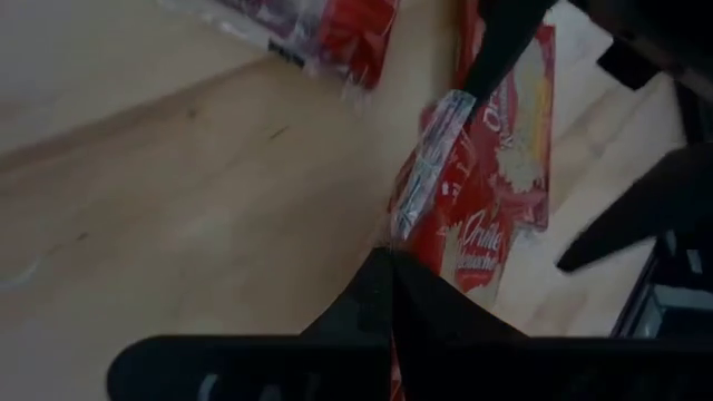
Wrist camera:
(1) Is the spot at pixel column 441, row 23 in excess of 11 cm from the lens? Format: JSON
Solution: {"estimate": true}
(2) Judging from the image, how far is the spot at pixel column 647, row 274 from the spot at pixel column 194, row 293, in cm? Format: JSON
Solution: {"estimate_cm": 46.8}
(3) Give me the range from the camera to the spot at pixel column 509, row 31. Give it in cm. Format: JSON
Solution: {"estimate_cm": 12.9}
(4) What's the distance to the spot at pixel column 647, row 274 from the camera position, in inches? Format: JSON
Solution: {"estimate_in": 15.7}
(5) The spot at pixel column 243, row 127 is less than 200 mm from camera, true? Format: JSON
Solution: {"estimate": true}
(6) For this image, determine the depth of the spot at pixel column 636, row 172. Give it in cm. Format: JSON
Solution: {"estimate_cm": 39.8}
